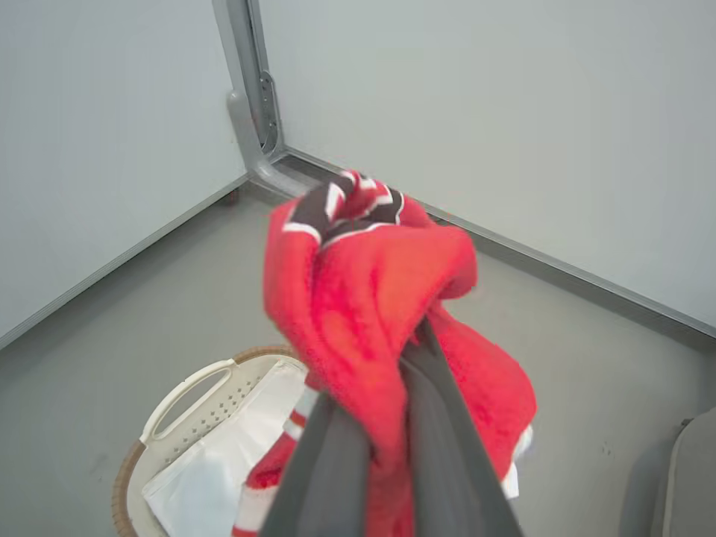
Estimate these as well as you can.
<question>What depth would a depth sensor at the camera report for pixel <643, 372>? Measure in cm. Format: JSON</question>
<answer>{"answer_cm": 57.0}</answer>
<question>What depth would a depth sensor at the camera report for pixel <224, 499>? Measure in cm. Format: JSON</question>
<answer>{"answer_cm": 40.7}</answer>
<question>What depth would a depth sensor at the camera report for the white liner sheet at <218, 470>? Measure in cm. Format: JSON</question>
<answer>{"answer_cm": 42.1}</answer>
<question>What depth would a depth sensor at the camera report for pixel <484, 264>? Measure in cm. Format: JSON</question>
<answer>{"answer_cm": 72.3}</answer>
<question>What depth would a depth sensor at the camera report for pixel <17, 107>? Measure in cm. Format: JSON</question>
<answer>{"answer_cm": 42.9}</answer>
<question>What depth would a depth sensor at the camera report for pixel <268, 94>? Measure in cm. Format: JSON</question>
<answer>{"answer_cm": 77.4}</answer>
